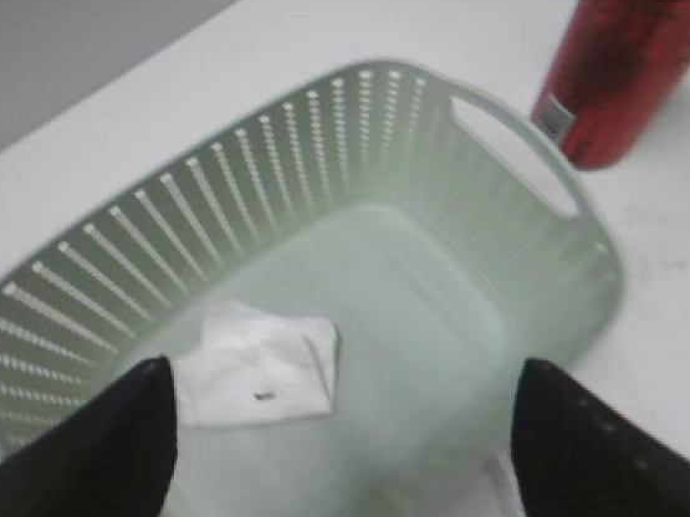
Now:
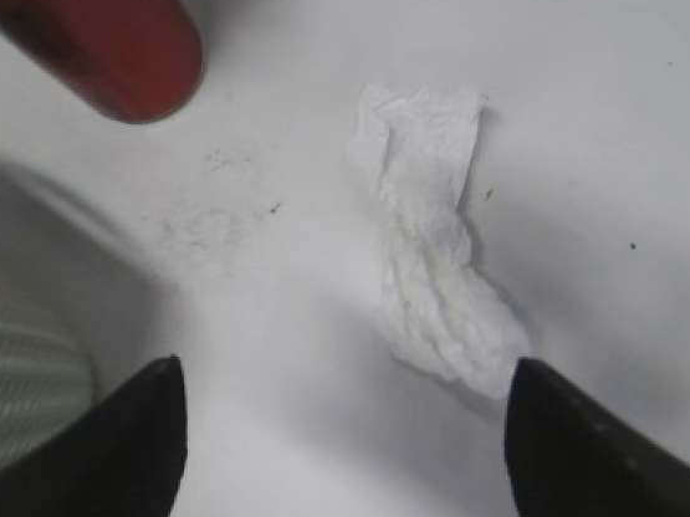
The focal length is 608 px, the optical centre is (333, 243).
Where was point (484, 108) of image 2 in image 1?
out of view
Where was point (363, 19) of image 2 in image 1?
out of view
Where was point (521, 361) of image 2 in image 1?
on the gripper
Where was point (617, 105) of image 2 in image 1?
out of view
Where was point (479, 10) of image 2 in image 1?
out of view
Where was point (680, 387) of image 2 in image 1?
out of view
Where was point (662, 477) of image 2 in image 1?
on the gripper
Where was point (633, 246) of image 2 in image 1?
out of view
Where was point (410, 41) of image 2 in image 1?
out of view
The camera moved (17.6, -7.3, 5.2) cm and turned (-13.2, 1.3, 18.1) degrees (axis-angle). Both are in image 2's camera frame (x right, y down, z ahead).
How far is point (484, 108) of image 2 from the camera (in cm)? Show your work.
Same point in image 1: out of view, so can't triangulate
Depth: about 24.5 cm
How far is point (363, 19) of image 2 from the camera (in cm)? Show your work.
Same point in image 1: out of view, so can't triangulate
Depth: about 25.5 cm
